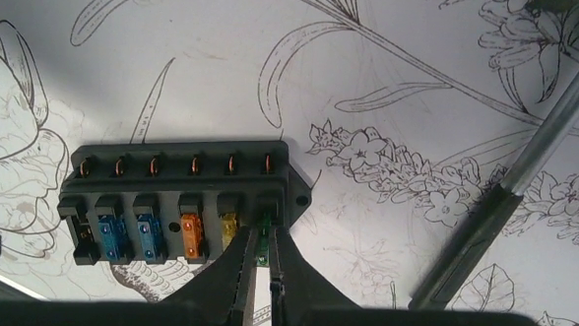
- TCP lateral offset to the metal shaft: Right by 0.122 m.
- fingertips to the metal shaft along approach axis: 0.036 m.
